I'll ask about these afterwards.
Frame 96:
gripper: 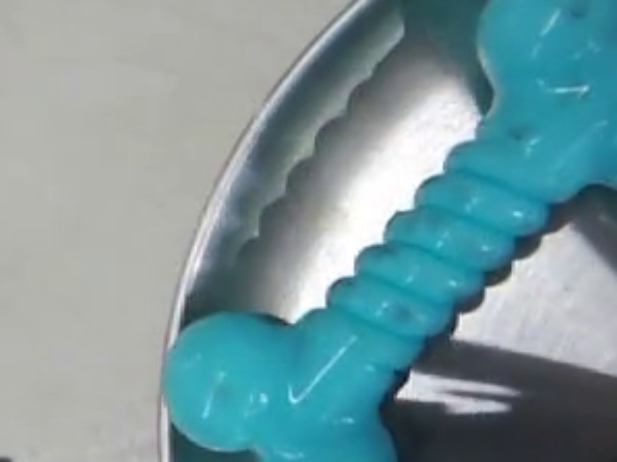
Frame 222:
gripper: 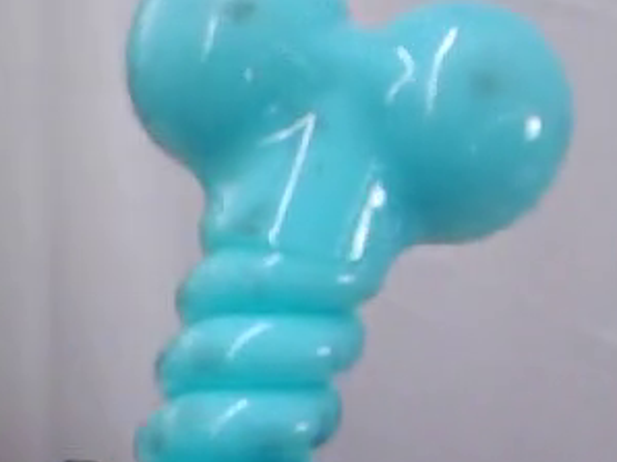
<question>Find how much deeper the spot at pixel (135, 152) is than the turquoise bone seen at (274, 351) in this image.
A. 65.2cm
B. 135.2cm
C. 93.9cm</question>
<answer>C.</answer>
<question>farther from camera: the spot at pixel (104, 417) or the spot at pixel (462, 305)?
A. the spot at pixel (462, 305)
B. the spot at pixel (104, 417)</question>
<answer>B.</answer>
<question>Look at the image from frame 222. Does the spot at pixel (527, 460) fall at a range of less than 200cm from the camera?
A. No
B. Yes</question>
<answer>B.</answer>
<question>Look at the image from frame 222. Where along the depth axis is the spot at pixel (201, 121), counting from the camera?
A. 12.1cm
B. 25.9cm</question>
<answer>A.</answer>
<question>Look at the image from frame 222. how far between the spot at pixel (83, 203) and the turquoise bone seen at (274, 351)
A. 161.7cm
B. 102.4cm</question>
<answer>B.</answer>
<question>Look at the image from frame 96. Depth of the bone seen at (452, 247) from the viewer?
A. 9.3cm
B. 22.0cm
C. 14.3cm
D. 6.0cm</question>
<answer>B.</answer>
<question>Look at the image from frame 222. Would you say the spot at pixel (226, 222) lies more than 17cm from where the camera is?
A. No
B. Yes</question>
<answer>A.</answer>
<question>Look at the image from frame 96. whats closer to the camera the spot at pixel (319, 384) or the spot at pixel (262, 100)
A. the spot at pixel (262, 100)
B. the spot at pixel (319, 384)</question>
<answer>B.</answer>
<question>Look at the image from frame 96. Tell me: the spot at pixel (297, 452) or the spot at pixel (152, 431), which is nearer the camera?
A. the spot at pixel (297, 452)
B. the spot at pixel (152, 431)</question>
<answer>A.</answer>
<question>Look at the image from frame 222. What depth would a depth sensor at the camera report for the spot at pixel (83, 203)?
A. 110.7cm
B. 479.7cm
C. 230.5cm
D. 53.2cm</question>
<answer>A.</answer>
